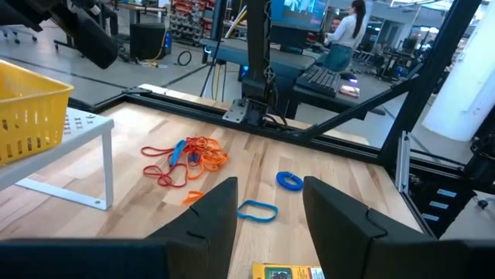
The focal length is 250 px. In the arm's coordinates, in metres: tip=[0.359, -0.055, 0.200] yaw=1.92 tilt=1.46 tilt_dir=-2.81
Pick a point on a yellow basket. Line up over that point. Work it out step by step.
Yellow basket: at (26, 88)
Where the gripper would land: below the picture
Offset right in the picture: about -0.224 m
Offset up in the picture: about 0.147 m
Picture right, in the arm's axes = (cos(yaw), sin(yaw)) = (cos(1.92), sin(1.92)) = (-0.342, 0.940)
Picture up, in the arm's axes = (-sin(yaw), cos(yaw)) = (-0.940, -0.342)
Move = offset right * picture right + offset up * picture up = -0.224 * (-0.342, 0.940) + 0.147 * (-0.940, -0.342) = (-0.062, -0.261) m
Goal = tip + move = (0.359, -0.055) + (-0.062, -0.261) = (0.297, -0.316) m
Distance to move = sqrt((-0.062)^2 + (-0.261)^2) = 0.268 m
Already lined up (within 0.02 m)? 0.268 >= 0.02, so no
